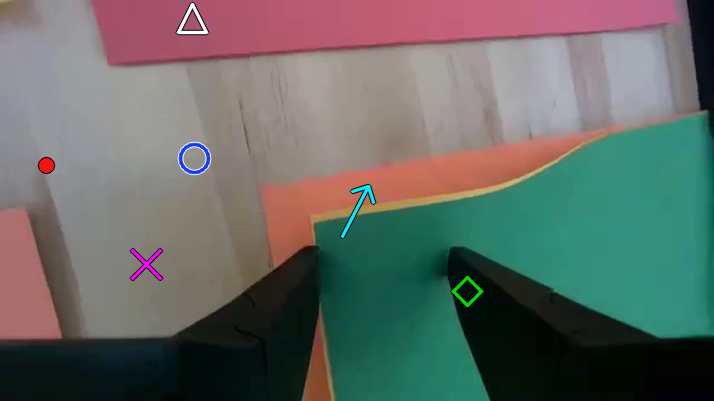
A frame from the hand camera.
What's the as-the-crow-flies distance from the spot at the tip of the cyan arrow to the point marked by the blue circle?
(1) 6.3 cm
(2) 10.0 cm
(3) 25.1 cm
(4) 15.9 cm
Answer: (1)
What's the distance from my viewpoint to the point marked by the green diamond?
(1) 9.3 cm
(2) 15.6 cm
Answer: (1)
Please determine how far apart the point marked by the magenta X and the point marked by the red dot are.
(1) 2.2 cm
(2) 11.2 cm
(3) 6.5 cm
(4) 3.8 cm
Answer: (4)
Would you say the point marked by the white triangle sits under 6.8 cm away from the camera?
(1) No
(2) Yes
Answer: (1)
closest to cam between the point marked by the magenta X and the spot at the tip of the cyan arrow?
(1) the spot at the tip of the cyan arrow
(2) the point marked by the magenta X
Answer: (2)
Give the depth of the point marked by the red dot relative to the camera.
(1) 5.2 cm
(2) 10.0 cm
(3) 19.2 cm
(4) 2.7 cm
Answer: (2)
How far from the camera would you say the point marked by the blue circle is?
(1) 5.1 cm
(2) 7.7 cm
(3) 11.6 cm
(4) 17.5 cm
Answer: (3)
